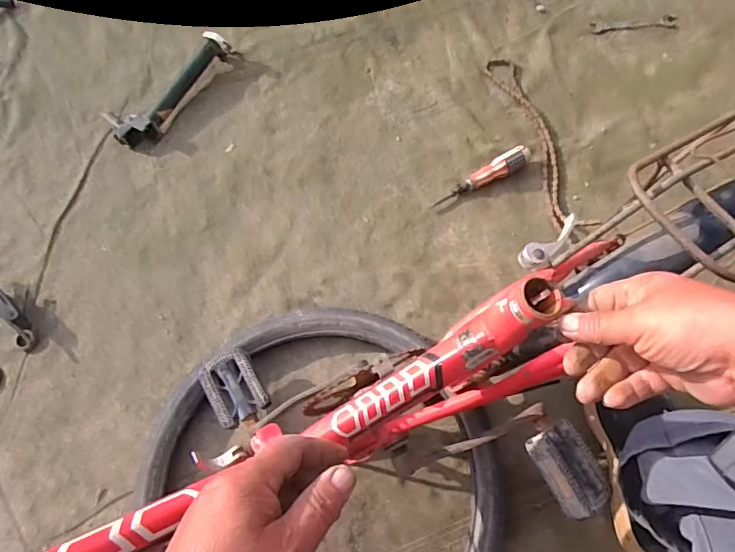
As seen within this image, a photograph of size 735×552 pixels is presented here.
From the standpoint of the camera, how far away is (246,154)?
87.7cm

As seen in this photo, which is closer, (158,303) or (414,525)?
(414,525)

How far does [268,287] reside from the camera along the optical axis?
0.787 metres

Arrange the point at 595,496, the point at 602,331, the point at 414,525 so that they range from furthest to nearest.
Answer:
the point at 414,525, the point at 595,496, the point at 602,331

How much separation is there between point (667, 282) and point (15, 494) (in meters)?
0.829

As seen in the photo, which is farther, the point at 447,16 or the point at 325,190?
the point at 447,16

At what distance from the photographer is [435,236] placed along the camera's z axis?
0.801m

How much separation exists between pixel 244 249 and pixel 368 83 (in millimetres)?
382

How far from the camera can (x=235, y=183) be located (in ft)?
2.820

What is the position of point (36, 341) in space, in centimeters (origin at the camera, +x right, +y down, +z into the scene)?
(-48.8, 9.6, 76.6)

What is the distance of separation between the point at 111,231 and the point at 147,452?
1.186 feet

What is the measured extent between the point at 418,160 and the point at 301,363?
38.9 centimetres

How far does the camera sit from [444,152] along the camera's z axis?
861 millimetres

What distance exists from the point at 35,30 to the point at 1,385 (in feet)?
2.278

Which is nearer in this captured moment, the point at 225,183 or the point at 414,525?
the point at 414,525

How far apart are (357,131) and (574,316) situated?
2.032 ft

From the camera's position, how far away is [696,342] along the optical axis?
0.970 ft

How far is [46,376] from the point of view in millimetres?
745

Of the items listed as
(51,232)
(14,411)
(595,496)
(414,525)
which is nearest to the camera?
(595,496)

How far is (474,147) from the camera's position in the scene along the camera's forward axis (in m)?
0.857

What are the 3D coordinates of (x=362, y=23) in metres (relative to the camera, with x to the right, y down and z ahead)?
(-0.009, -0.484, 0.976)

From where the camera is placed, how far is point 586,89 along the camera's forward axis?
2.915ft

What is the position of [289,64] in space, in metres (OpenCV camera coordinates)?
(-0.143, -0.392, 0.949)
